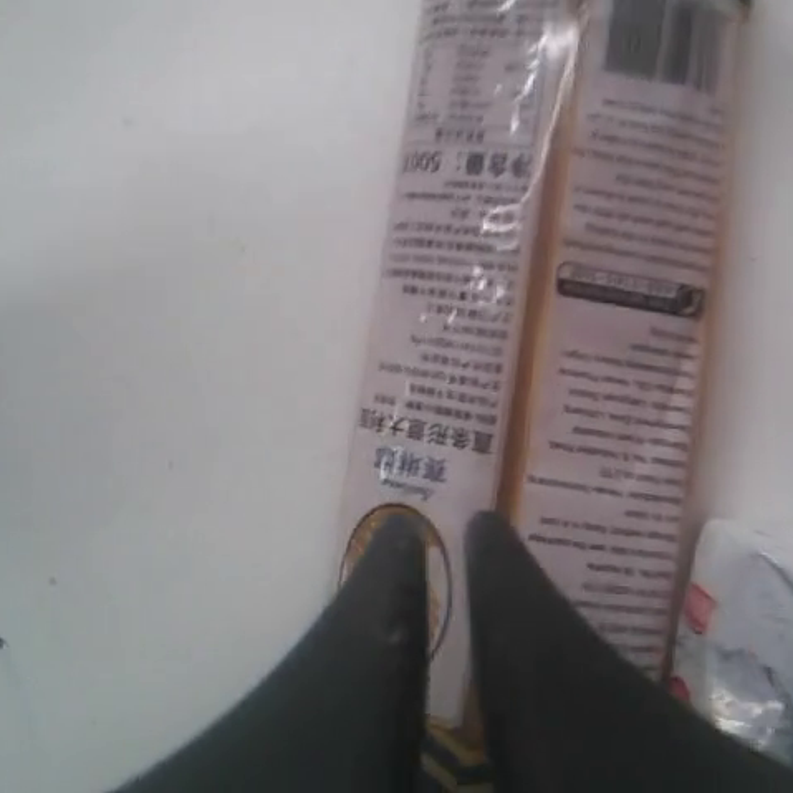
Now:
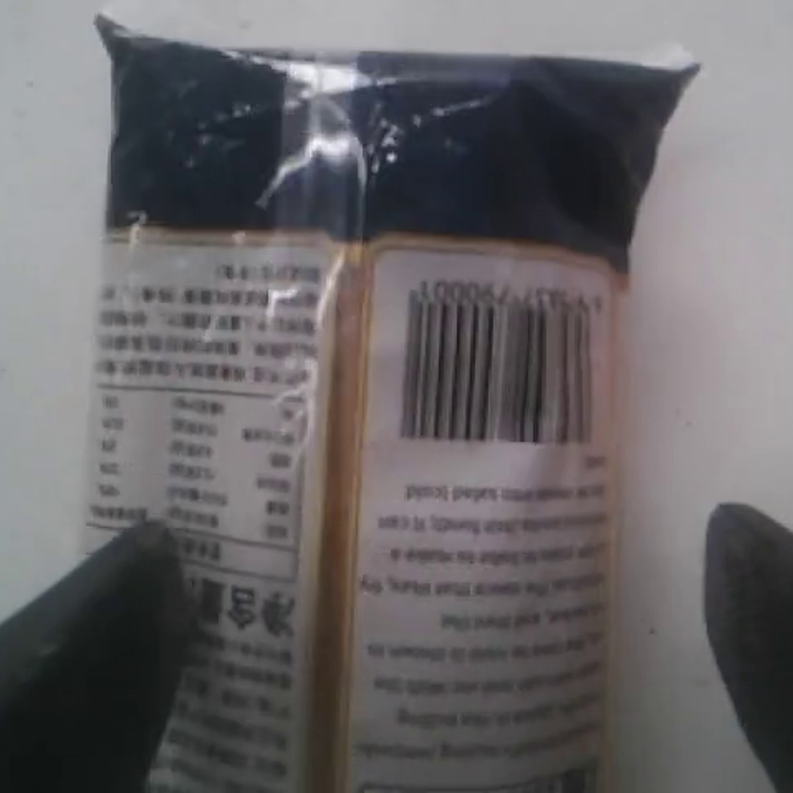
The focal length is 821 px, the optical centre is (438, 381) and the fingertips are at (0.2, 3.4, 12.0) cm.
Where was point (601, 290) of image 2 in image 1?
[732, 11]
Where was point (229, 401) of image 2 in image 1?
[494, 49]
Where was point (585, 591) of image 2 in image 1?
[702, 184]
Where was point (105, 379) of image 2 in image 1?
[424, 43]
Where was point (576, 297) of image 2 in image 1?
[714, 8]
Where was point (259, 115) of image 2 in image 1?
out of view
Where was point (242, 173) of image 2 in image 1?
out of view
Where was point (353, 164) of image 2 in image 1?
out of view
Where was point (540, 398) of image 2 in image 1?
[687, 60]
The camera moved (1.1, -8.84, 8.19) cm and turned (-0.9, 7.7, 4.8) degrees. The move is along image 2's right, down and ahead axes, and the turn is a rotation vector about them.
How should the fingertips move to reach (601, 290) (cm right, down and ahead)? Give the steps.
Same point in image 1: (732, 11)
Lens distortion: small
Corrected for the turn = (732, 11) rotated by (0.9, -7.7, -4.8) degrees = (583, -9)
Parallax in y = -9 - 290 = -299 px
Pixels from centre = -9 - 381 = -390 px
Depth = (focal length * move down - pixels from centre * move ahead) / parallax = (821 * (-8.84) - (-390) * 8.19) / (-299) = (-7257.64 - (-3194.1)) / (-299) = -4063.54 / (-299) = 13.6 cm
Right of the camera = (x - centre x) * depth / focal length = (601 - 438) * 13.6 / 821 = 2.7 cm
Down from the camera = (y - centre y) * depth / focal length = (290 - 381) * 13.6 / 821 = -1.5 cm
Offset = (right, down, depth) - fingertips = (2.7, -1.5, 13.6) - (0.2, 3.4, 12.0) = (2.5, -4.9, 1.6) cm
Would the fingertips close on that exact spot? no
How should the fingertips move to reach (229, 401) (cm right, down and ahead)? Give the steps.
Same point in image 1: (494, 49)
Lens distortion: small
Corrected for the turn = (494, 49) rotated by (0.9, -7.7, -4.8) degrees = (355, 34)
Parallax in y = 34 - 401 = -367 px
Pixels from centre = 34 - 381 = -347 px
Depth = (focal length * move down - pixels from centre * move ahead) / parallax = (821 * (-8.84) - (-347) * 8.19) / (-367) = (-7257.64 - (-2841.93)) / (-367) = -4415.71 / (-367) = 12.0 cm
Right of the camera = (x - centre x) * depth / focal length = (229 - 438) * 12.0 / 821 = -3.1 cm
Down from the camera = (y - centre y) * depth / focal length = (401 - 381) * 12.0 / 821 = 0.3 cm
Offset = (right, down, depth) - fingertips = (-3.1, 0.3, 12.0) - (0.2, 3.4, 12.0) = (-3.3, -3.1, 0.0) cm
Would the fingertips close on that exact spot? no
